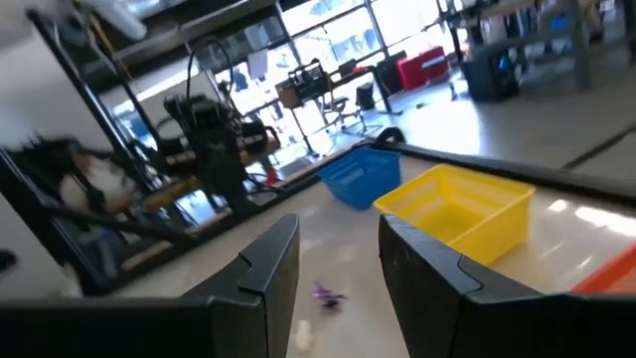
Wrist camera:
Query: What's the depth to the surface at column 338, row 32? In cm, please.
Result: It's 352 cm away.
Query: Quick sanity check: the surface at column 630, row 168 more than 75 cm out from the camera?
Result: yes
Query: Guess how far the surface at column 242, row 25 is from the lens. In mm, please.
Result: I'd say 3408 mm.
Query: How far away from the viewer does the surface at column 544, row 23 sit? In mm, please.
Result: Its depth is about 2881 mm.
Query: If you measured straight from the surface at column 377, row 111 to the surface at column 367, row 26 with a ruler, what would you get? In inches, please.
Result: Somewhere around 37 in.
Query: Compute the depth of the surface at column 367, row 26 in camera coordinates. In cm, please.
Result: I'd estimate 354 cm.
